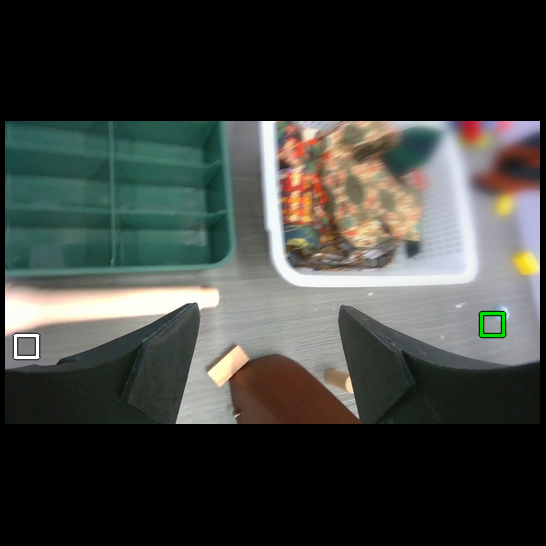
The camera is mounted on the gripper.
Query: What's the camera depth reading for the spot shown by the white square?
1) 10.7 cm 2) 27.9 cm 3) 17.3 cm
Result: 2)
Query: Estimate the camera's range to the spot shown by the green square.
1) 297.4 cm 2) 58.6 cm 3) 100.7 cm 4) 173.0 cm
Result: 2)
